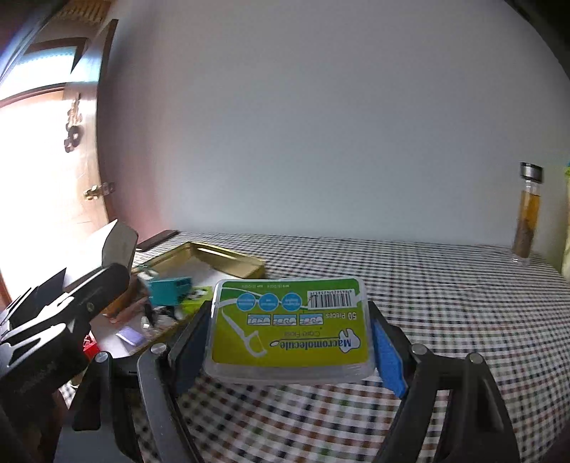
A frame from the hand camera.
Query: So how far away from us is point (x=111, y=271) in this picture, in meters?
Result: 0.10
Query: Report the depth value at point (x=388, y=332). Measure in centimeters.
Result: 8
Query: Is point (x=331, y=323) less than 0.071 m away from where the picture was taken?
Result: No.
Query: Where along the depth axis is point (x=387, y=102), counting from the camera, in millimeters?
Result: 348
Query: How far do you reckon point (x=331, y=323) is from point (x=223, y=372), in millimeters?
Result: 53
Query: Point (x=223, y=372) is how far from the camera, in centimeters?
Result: 8
